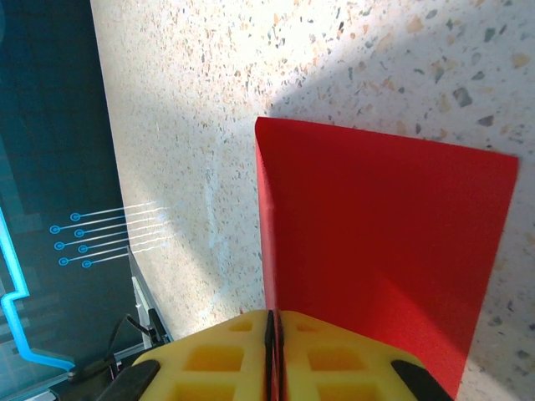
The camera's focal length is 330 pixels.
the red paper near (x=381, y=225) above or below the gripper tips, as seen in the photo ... Above
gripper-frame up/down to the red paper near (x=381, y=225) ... Up 0.9 in
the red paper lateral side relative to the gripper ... Right
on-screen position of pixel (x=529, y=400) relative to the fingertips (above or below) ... Below
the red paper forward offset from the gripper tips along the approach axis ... 0.6 in
